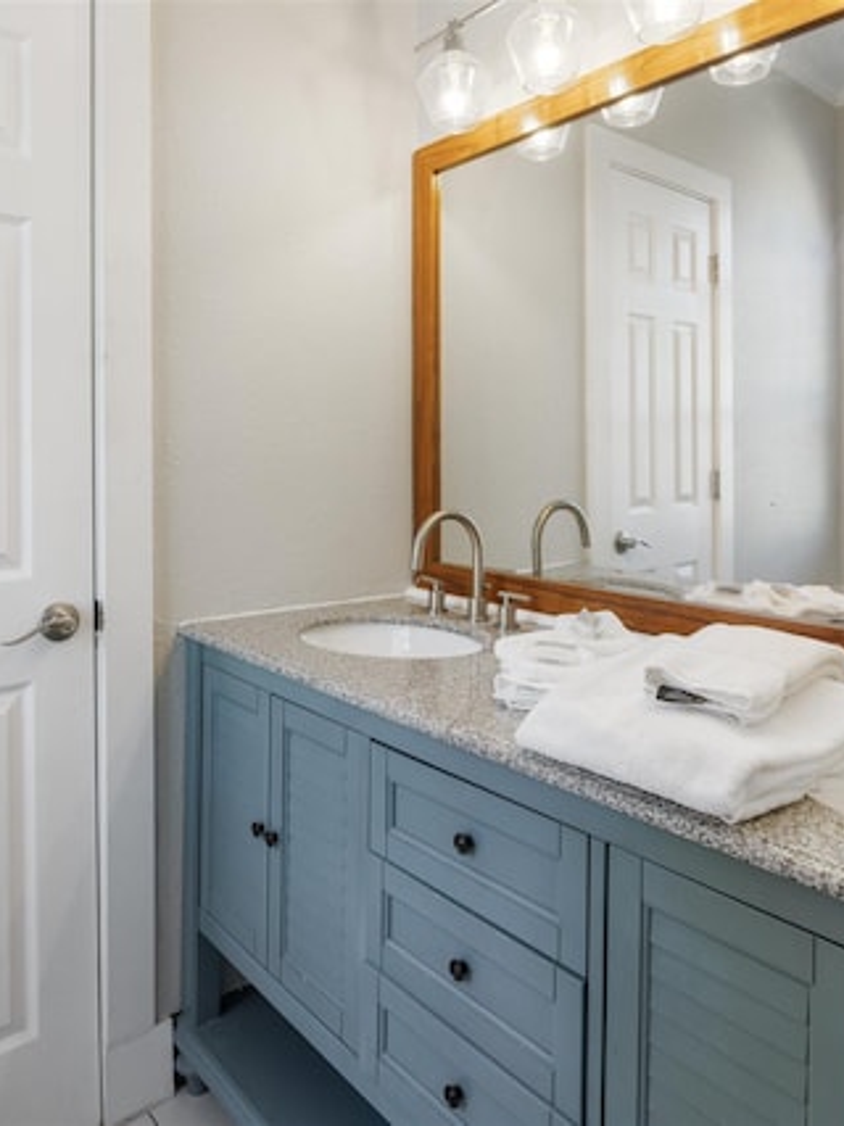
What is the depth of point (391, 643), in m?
1.912
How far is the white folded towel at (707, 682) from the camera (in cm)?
93.7
